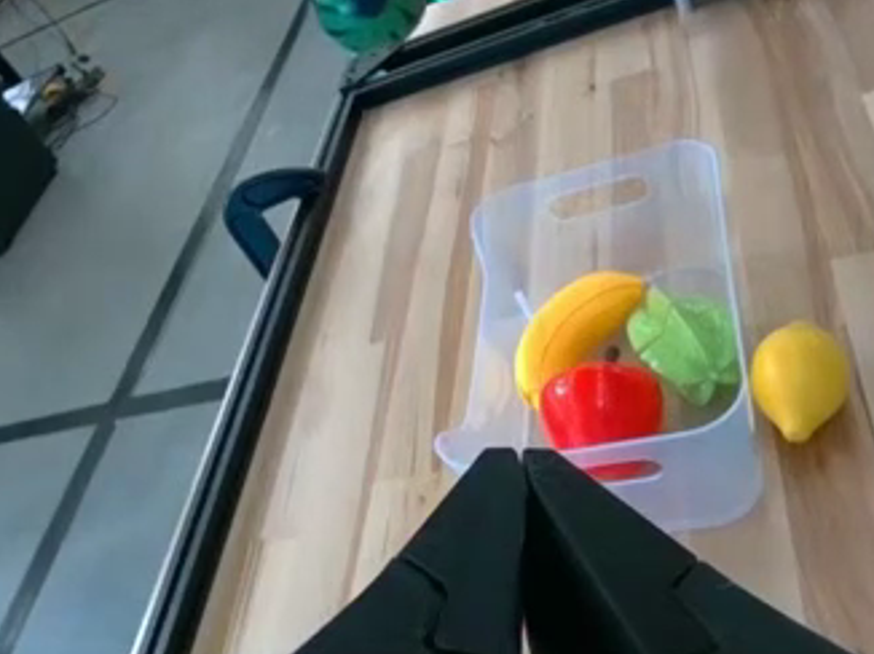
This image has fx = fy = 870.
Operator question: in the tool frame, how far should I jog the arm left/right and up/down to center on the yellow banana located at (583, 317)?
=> To line the gripper up with the yellow banana located at (583, 317) in its own frame, it should move 5.4cm right and 8.5cm down.
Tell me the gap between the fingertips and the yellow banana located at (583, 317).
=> The separation between the fingertips and the yellow banana located at (583, 317) measures 34.3cm.
